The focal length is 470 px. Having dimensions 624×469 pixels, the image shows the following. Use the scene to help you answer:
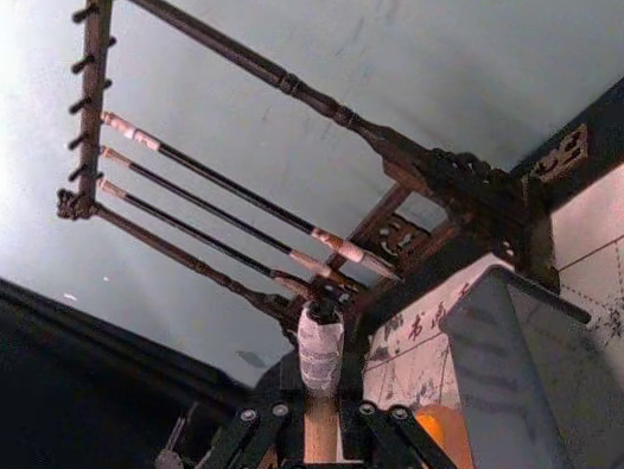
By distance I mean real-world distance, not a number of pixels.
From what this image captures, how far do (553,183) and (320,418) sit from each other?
276 mm

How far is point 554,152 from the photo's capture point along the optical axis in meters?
0.359

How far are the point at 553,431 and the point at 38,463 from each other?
3.462 ft

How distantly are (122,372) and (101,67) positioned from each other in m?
0.844

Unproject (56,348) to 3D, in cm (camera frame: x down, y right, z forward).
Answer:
(24.8, -55.7, 100.4)

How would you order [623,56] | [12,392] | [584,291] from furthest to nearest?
1. [12,392]
2. [623,56]
3. [584,291]

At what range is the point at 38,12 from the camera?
17.72 inches

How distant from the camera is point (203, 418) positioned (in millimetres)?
1015

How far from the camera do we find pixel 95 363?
1010mm

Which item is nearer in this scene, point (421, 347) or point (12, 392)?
point (421, 347)

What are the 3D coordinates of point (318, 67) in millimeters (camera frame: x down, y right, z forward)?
(-147, 6, 406)

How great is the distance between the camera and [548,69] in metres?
0.349

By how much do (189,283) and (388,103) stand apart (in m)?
0.511

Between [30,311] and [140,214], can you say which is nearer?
[140,214]

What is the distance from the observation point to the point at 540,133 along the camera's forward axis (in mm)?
390

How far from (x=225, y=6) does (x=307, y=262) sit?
228mm

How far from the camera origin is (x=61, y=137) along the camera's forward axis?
594 millimetres

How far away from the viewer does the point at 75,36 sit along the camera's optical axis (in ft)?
1.518

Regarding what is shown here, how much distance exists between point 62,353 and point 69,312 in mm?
89

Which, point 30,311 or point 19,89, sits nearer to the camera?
point 19,89

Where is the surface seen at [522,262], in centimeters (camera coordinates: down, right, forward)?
(1.7, 13.1, 29.3)

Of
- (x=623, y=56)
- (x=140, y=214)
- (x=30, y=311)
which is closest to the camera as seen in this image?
(x=623, y=56)

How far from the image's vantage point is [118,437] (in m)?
0.973
